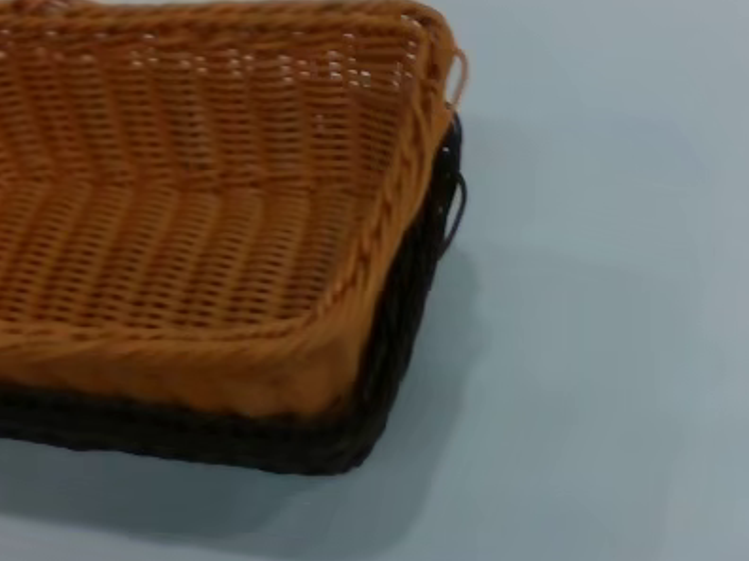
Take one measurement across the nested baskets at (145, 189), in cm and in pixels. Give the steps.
Physical size ≈ 21.4 cm
Edges: (143, 454), (147, 6)
Size in pixels = sqrt((147 - 143)^2 + (454 - 6)^2) = 448 px
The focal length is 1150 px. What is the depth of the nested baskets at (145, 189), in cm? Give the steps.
Distance from the camera = focal length * physical size / size in pixels = 1150 * 21.4 / 448 = 54.9 cm
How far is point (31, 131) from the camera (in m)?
0.609
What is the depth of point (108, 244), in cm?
59.4
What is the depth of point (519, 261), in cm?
60.3
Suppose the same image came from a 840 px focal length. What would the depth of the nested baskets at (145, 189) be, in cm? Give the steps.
Distance from the camera = focal length * physical size / size in pixels = 840 * 21.4 / 448 = 40.1 cm
